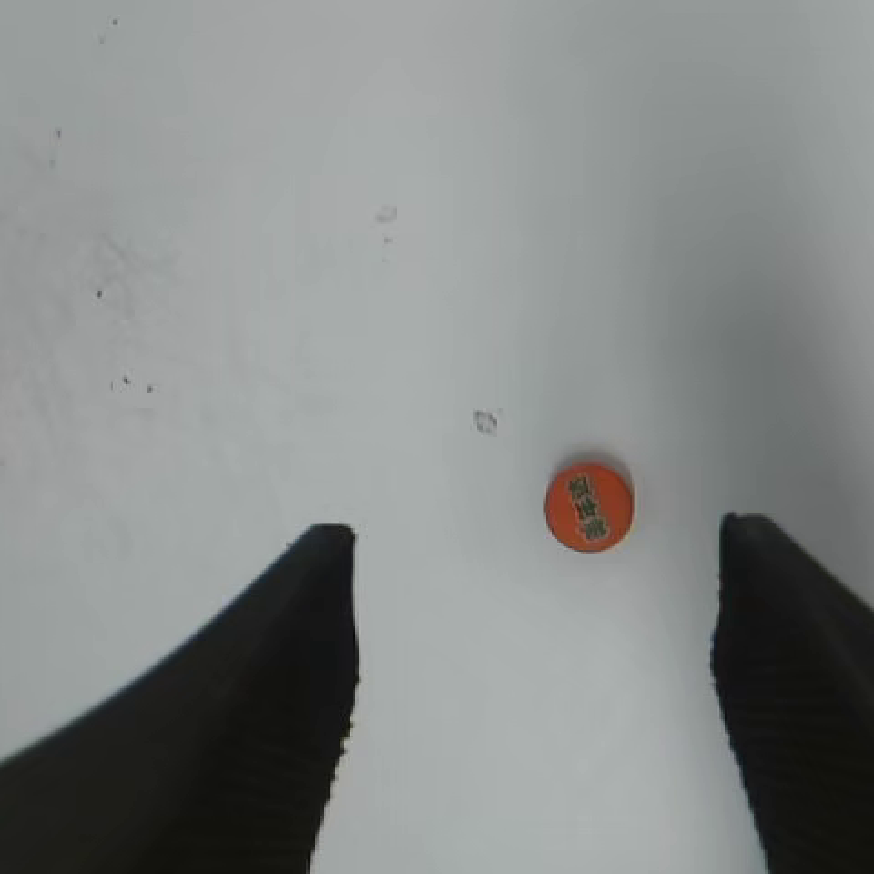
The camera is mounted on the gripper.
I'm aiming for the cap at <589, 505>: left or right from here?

right

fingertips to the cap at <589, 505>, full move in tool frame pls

right 1.8 cm / down 6.9 cm / forward 13.7 cm

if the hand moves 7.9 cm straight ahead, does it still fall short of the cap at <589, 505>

yes

